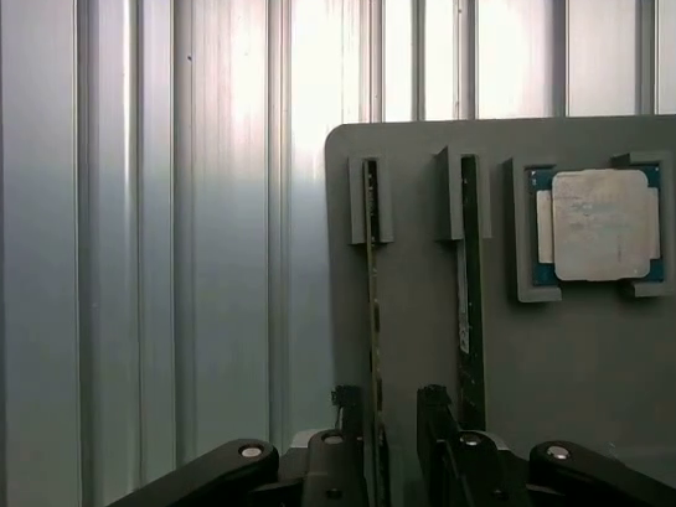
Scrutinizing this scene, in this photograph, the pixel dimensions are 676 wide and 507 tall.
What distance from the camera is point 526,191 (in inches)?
7.45

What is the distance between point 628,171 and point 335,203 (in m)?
0.116

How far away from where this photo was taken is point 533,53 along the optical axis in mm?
205

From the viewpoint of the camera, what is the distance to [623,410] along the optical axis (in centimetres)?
20.0

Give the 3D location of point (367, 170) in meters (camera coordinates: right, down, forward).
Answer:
(0.011, -0.030, 0.175)

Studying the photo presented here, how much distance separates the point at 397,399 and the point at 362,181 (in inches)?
3.55

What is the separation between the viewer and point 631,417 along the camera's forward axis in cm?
20.0

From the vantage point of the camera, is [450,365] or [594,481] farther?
[450,365]

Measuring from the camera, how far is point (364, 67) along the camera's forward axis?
0.206 m

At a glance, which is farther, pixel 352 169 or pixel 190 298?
pixel 190 298

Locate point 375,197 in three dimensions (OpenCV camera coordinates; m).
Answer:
(0.014, -0.020, 0.178)

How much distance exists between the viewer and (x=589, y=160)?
0.648ft

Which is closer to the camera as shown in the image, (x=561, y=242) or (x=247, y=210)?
(x=561, y=242)

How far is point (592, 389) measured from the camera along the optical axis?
200 mm

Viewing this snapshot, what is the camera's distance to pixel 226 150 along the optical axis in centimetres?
20.7

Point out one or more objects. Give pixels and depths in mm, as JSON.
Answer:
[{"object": "square silver processor chip", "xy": [602, 224], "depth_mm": 185}, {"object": "ram", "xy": [373, 305], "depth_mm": 183}, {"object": "holder", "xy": [582, 381], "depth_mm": 200}]

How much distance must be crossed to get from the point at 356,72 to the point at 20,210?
152mm

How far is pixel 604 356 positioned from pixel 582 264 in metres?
0.044
